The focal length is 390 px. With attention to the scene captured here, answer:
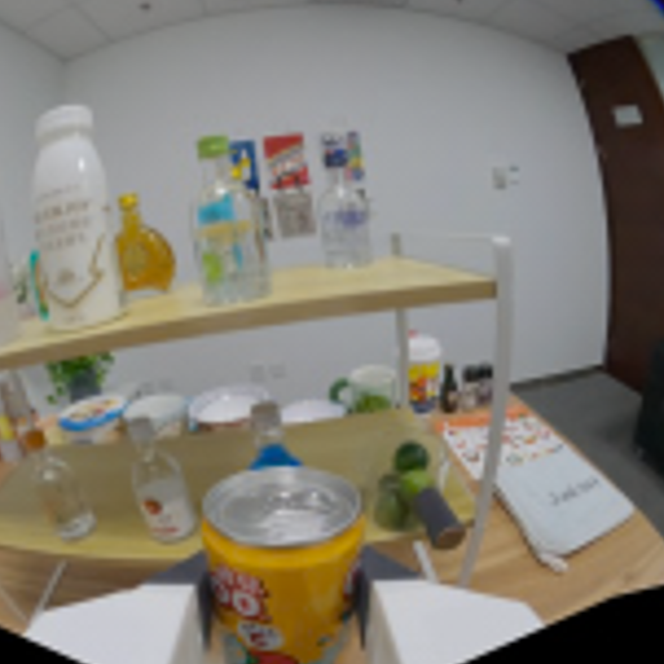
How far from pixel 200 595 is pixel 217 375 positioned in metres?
2.076

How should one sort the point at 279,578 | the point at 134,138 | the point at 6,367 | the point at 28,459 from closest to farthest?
the point at 279,578 < the point at 6,367 < the point at 28,459 < the point at 134,138

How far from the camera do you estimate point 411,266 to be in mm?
291

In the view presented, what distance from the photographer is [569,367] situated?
2434 millimetres

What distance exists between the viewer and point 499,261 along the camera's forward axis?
19.4cm

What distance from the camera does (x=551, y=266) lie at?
222.4cm

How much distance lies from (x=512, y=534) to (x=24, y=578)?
2.155ft

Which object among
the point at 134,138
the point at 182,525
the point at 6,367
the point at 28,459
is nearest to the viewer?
the point at 6,367

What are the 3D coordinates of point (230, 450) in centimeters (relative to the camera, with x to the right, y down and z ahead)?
(-10.2, 12.2, 37.0)

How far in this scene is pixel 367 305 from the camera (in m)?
0.194

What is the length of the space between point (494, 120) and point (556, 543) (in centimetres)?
237.0

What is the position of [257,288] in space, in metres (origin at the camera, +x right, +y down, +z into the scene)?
(-0.039, -0.024, 0.202)

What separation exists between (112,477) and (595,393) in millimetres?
2810

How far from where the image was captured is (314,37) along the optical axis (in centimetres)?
170.3

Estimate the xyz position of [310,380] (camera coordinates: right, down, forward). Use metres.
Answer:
(-0.121, 0.272, 2.155)

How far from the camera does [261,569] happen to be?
8.2 cm

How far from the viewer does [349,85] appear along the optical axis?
1.808 m

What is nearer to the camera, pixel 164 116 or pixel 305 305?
pixel 305 305

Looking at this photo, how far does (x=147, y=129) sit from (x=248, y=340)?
132.1 cm

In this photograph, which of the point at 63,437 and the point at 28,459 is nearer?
the point at 28,459

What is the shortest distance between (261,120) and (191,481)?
1949 mm

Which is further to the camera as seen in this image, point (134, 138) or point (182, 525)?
point (134, 138)

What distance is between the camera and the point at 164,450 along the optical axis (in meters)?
0.374
